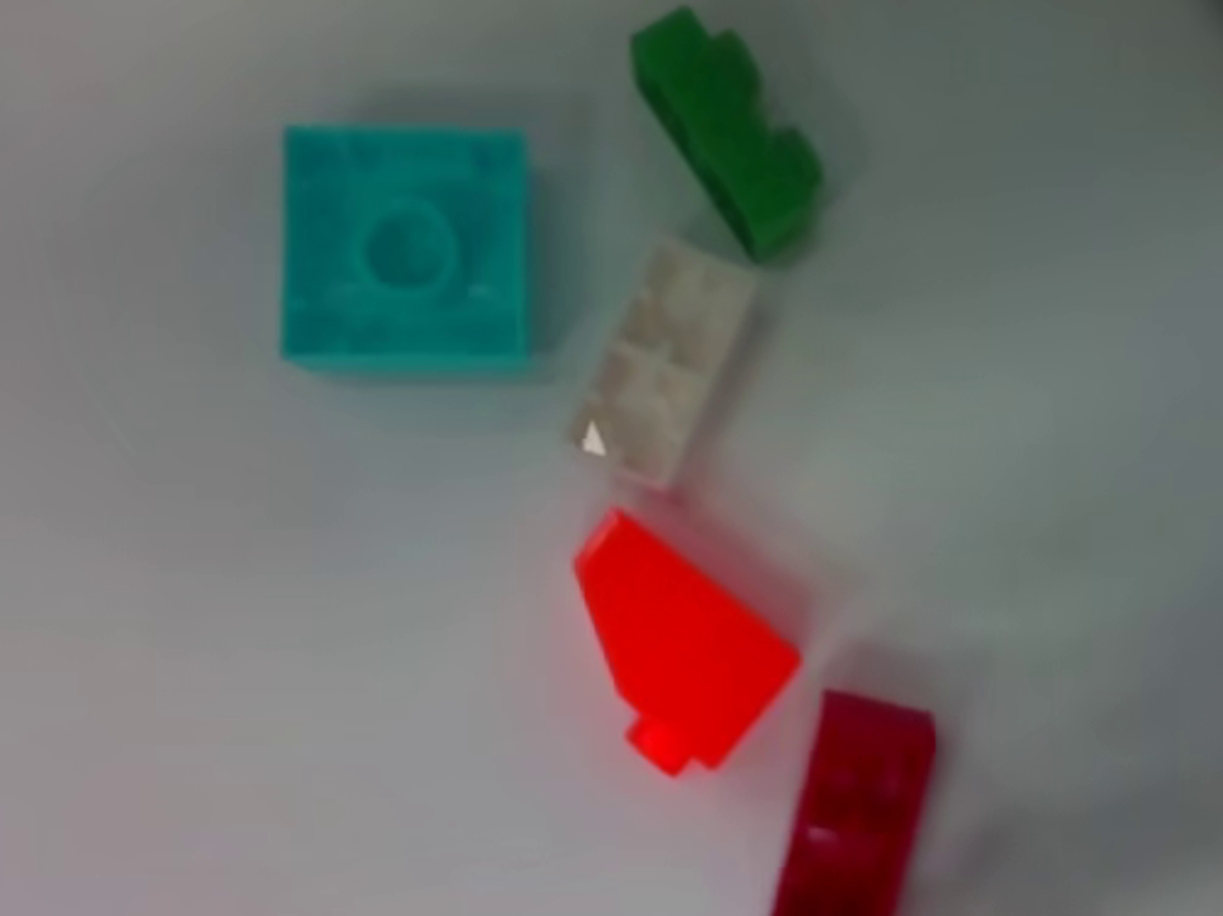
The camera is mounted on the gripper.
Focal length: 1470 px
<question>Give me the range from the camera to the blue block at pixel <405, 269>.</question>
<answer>7.8 in</answer>
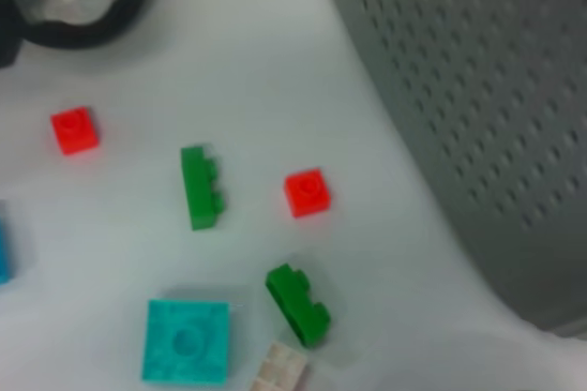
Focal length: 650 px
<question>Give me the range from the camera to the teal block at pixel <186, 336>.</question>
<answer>9.9 in</answer>
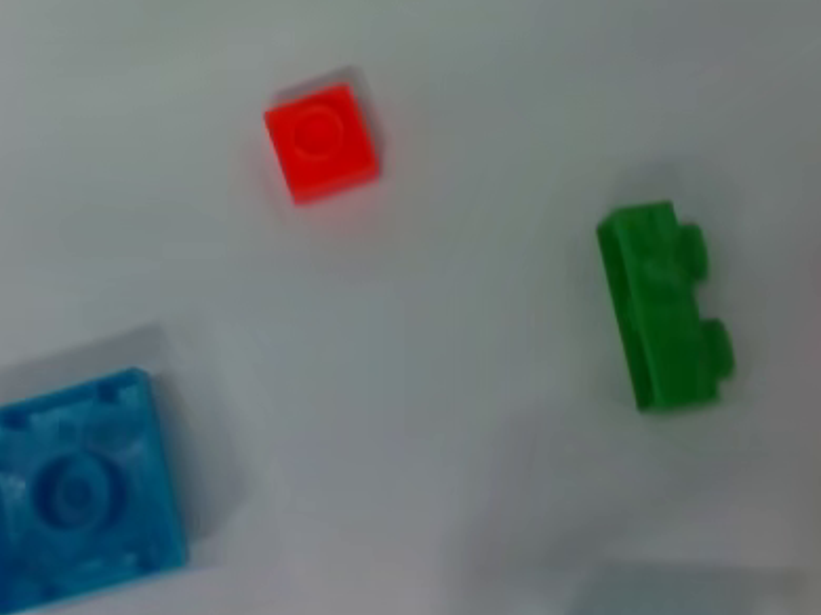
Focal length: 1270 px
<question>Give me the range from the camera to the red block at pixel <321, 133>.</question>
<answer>8.4 in</answer>
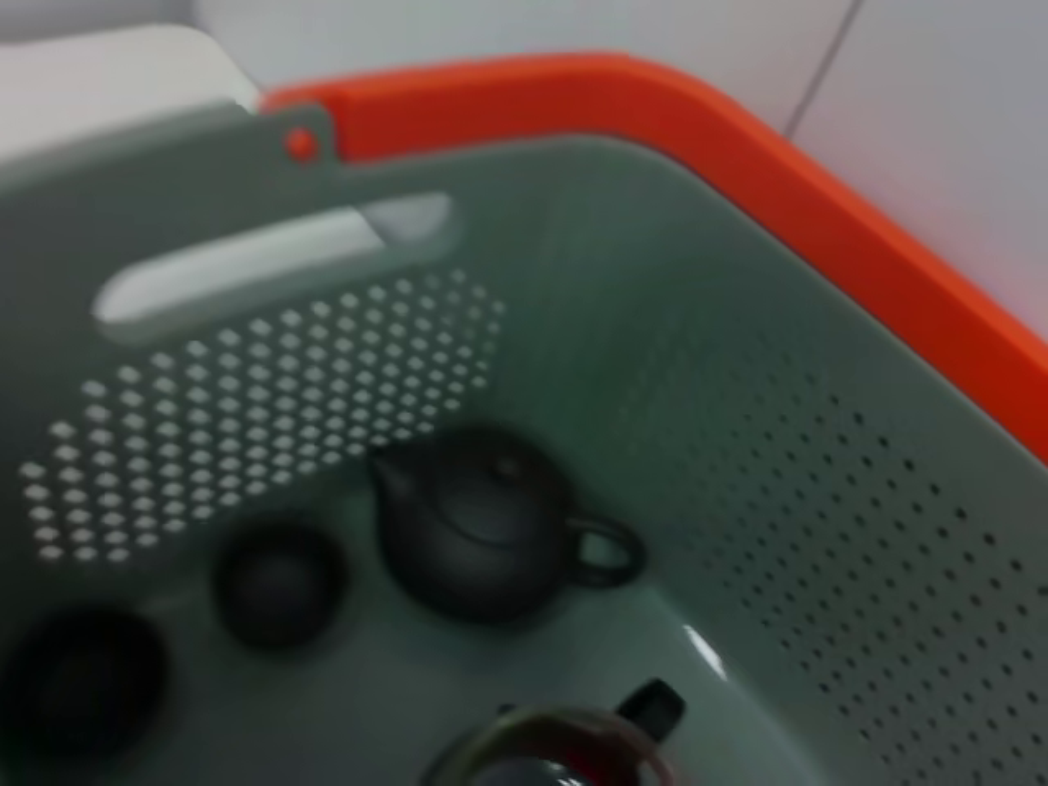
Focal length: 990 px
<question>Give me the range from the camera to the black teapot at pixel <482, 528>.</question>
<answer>13.9 in</answer>
